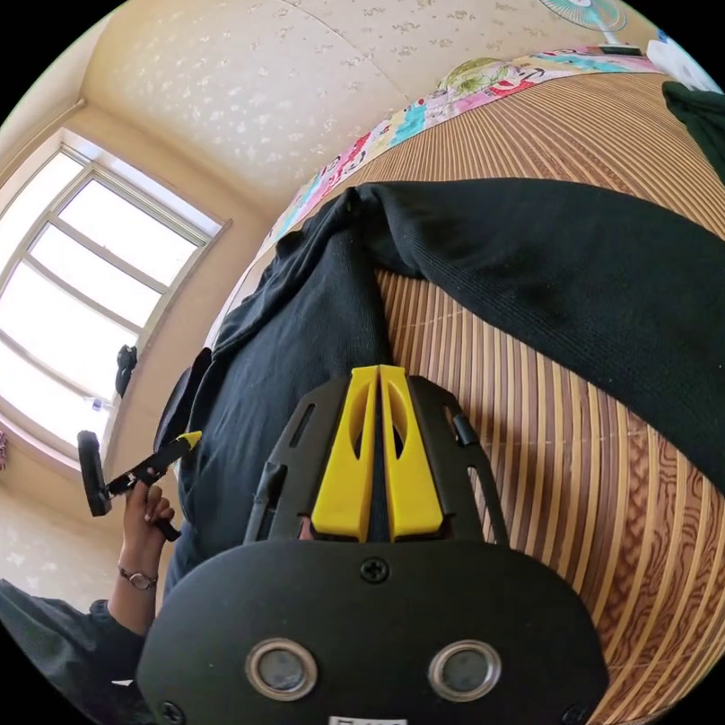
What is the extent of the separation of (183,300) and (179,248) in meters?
0.54

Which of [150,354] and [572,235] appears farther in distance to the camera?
[150,354]

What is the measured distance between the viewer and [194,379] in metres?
0.75

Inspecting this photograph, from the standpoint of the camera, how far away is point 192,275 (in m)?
1.50

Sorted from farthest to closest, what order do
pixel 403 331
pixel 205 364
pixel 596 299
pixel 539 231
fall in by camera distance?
1. pixel 205 364
2. pixel 403 331
3. pixel 539 231
4. pixel 596 299

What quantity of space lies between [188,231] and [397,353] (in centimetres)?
223.0

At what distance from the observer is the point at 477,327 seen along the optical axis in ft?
0.51

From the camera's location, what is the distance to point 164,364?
4.552 ft

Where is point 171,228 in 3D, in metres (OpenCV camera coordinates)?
(-1.511, -1.066, 1.513)

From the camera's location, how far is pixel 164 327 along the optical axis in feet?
4.57

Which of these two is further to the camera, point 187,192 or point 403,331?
point 187,192

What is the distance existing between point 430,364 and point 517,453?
84 millimetres

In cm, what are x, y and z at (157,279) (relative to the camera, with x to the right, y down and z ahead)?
(-154.7, -63.7, 149.3)

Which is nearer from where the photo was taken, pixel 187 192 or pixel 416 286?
pixel 416 286

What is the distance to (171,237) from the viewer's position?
1545mm

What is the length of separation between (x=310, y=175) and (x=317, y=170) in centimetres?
6.1

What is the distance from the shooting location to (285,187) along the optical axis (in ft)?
5.05

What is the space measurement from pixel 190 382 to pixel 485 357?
2.916ft

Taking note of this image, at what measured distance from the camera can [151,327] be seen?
137.1cm

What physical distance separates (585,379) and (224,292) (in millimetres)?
1969

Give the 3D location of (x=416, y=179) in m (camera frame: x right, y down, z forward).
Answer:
(0.084, -0.299, 0.344)

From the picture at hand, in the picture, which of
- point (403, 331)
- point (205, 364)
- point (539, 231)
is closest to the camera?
point (539, 231)

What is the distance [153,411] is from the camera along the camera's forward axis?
1333mm
